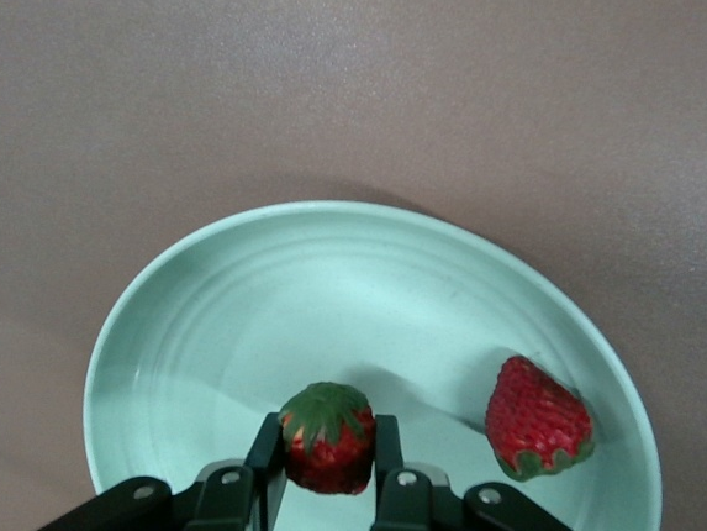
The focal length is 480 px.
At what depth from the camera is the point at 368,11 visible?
14.9 centimetres

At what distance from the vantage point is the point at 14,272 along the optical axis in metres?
0.20

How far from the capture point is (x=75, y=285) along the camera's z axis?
7.78 inches

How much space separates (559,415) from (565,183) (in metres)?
0.07

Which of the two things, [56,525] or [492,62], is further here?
[492,62]

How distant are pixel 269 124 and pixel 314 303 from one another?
0.06 m

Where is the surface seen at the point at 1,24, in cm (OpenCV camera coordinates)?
(-12.7, -8.7, 17.7)

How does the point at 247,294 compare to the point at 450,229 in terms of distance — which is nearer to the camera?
the point at 450,229

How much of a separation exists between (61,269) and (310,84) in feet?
0.42

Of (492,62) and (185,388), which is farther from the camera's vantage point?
(185,388)

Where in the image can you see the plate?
(332, 299)

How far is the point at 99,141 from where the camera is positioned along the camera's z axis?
0.590 feet

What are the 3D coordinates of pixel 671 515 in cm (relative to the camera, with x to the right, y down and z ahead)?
(11.3, 8.9, 16.4)

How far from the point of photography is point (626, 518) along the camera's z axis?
0.480 ft

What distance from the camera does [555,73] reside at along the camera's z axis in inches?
5.57

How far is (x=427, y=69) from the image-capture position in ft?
0.49

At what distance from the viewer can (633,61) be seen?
13.6 cm
